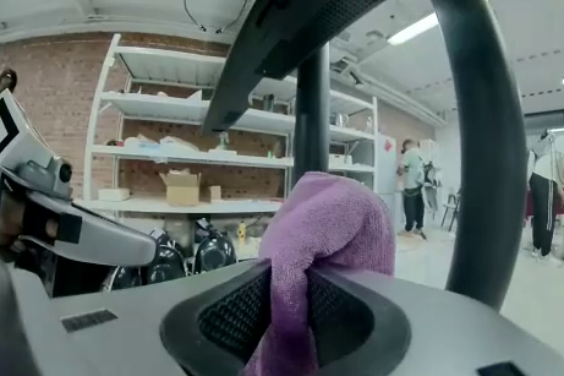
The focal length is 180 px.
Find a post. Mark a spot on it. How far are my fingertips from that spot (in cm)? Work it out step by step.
Where the fingertips would meet: pixel (281, 255), depth ≈ 10.7 cm
Post: pixel (312, 104), depth ≈ 25.4 cm
Ahead = object depth − fingertip depth = 25.4 − 10.7 = 14.7 cm
Right of the fingertips ≈ 3.4 cm
Down from the fingertips ≈ -14.3 cm
Total distance = √(ahead² + right² + down²) = √(14.7² + 3.4² + (-14.3)²) = 20.8 cm
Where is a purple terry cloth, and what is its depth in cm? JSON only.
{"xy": [330, 219], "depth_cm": 9.9}
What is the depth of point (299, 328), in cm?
9.1
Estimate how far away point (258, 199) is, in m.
2.28
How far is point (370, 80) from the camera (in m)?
2.77
